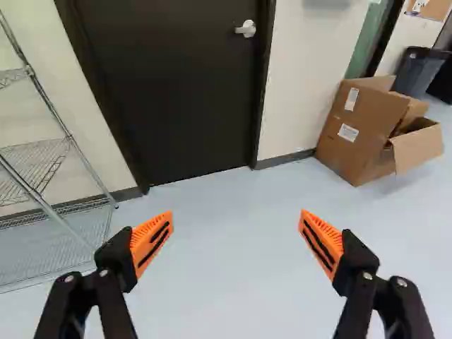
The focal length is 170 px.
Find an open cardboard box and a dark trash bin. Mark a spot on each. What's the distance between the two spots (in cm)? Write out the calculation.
Open cardboard box: pixel (360, 135), depth ≈ 120.0 cm
Dark trash bin: pixel (417, 70), depth ≈ 228.7 cm
Difference across the image ≈ 209.6 cm
Depth difference = 228.7 − 120.0 = 108.7 cm
Straight-line distance = √(difference across the image² + depth difference²) = √(209.6² + 108.7²) = 236.1 cm
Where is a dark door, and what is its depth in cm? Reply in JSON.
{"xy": [177, 85], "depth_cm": 102.1}
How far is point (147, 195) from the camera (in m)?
1.287
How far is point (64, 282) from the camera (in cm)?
9.7
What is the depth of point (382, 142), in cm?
108.3
